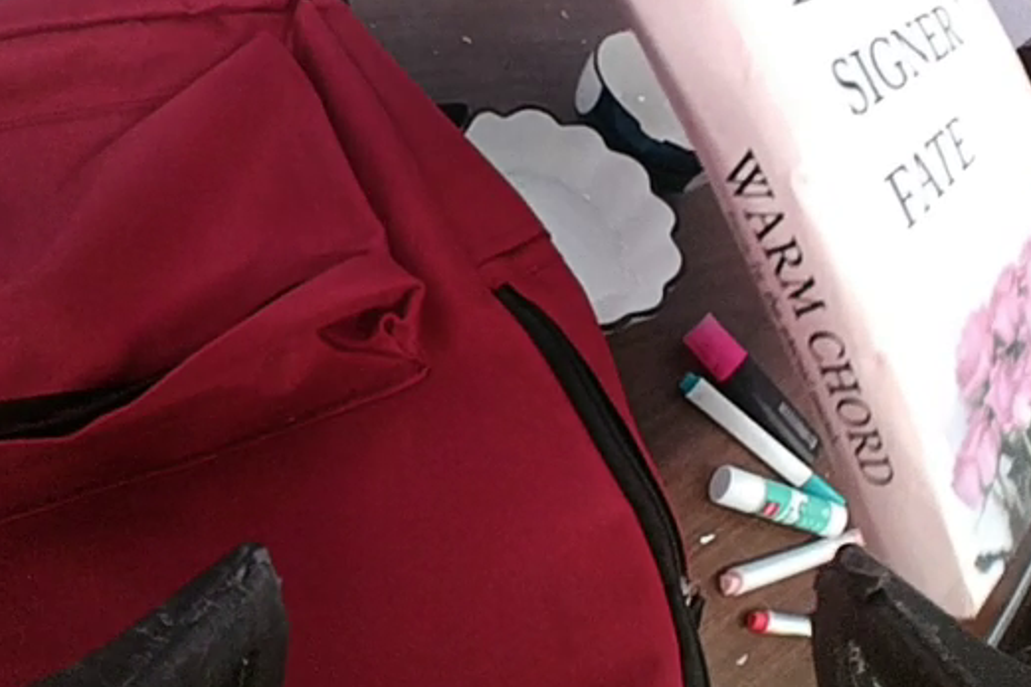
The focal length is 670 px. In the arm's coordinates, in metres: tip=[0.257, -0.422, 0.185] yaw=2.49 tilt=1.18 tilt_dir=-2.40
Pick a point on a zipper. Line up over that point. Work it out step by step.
Zipper: pixel (580, 385)
Where the gripper would land: (420, 642)
Offset right in the image ~ 0.044 m
Offset up in the image ~ 0.086 m
Image right, in the arm's axes = (cos(yaw), sin(yaw)) = (cos(2.49), sin(2.49)) = (-0.795, 0.606)
Image up, in the arm's axes = (-sin(yaw), cos(yaw)) = (-0.606, -0.795)
Move = offset right * image right + offset up * image up = 0.044 * (-0.795, 0.606) + 0.086 * (-0.606, -0.795) = (-0.087, -0.042) m
Target = tip + move = (0.257, -0.422) + (-0.087, -0.042) = (0.170, -0.464) m
Length of the move = sqrt((-0.087)**2 + (-0.042)**2) = 0.097 m
Lined up before the move (within 0.02 m)? 0.097 >= 0.02, so no
